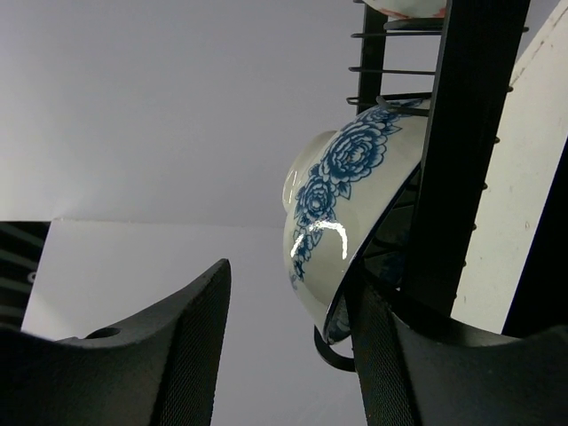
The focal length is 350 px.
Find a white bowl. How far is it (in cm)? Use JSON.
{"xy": [348, 177], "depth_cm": 11.5}
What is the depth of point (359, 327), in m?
0.120
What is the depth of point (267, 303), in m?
0.813
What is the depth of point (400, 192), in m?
0.105
